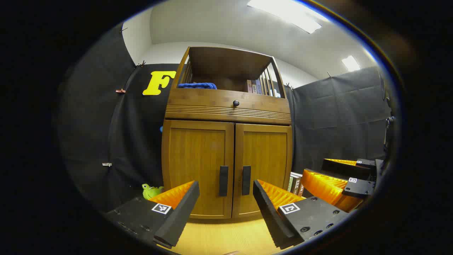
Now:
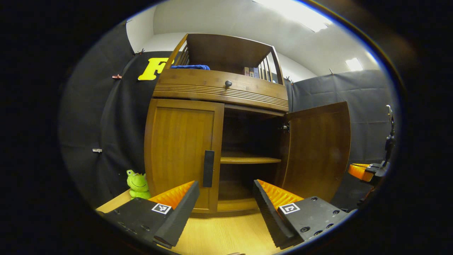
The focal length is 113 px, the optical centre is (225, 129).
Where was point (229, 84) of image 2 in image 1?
[236, 103]
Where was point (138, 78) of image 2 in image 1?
[143, 92]
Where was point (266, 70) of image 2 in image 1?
[267, 79]
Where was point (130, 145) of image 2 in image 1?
[141, 159]
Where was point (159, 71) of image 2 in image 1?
[163, 86]
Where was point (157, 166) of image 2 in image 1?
[175, 181]
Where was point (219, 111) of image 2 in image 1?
[229, 130]
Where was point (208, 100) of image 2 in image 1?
[218, 120]
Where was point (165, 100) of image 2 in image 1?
[178, 121]
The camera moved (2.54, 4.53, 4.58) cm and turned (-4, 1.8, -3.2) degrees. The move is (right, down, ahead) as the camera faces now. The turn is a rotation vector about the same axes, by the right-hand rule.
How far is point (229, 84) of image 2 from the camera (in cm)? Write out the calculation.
Same point in image 1: (236, 103)
Lens distortion: too large to triangulate
Depth ≈ 39.0 cm
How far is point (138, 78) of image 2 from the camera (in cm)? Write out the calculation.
Same point in image 1: (143, 92)
Lens distortion: too large to triangulate
Depth ≈ 68.8 cm
